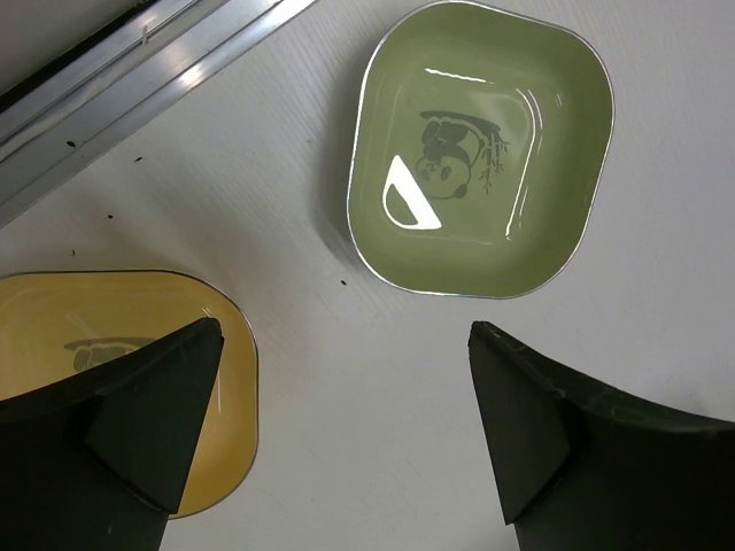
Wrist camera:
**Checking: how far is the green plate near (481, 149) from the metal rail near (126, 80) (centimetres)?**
The distance is about 19.8 cm.

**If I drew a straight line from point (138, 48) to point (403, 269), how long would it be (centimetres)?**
Around 18.2 cm.

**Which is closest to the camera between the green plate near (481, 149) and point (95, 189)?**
Point (95, 189), it seems.

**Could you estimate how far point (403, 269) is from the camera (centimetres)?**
25.6 cm or so.

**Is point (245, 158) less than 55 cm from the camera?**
yes

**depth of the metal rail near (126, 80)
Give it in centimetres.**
Depth: 23.2 cm.

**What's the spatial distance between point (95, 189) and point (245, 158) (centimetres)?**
I get 7.5 cm.

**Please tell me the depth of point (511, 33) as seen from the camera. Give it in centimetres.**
The camera is 22.9 cm from point (511, 33).

